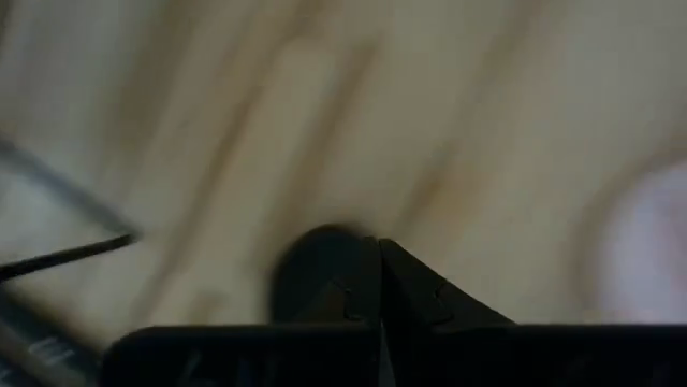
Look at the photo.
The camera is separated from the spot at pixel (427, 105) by 24 cm.
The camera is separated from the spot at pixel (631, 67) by 22 cm.
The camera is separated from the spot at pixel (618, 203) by 23 cm.
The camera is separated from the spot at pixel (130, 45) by 27 cm.
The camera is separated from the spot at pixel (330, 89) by 25 cm.
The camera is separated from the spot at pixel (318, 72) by 25 cm.
